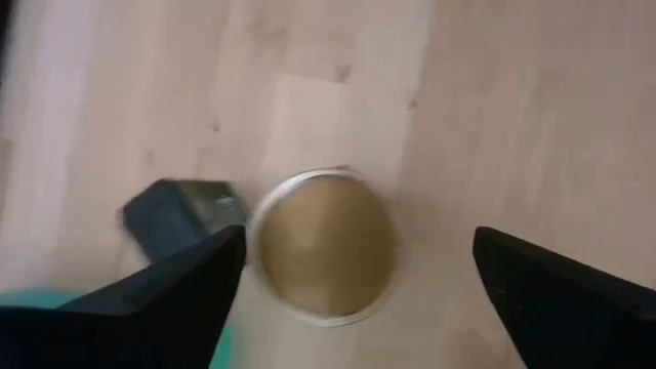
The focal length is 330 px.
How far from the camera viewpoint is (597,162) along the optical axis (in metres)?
0.218

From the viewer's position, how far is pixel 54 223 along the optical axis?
23.7 cm

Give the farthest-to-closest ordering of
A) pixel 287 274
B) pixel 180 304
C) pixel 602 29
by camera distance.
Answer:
pixel 602 29 > pixel 287 274 > pixel 180 304

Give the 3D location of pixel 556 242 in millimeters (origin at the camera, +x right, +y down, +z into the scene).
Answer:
(151, 37, 220)

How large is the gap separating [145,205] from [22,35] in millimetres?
199

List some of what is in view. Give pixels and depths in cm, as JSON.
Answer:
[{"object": "tan round jar", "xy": [327, 246], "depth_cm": 12.1}, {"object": "dark tin", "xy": [180, 209], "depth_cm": 15.1}]

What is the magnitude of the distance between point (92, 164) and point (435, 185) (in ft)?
0.790

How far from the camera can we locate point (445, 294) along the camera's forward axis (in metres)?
0.224

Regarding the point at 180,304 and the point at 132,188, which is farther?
the point at 132,188

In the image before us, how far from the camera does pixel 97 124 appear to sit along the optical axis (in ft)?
0.768

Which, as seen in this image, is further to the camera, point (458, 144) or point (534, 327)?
point (458, 144)

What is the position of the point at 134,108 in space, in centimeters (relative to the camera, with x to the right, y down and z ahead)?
(-13.8, -5.6, 23.3)

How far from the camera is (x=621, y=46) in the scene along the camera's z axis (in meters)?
0.216

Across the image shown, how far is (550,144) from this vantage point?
219 millimetres

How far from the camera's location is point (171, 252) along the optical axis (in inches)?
5.87

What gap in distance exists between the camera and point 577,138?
0.715ft

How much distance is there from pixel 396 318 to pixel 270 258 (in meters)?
0.141

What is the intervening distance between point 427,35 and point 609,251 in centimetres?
18.8
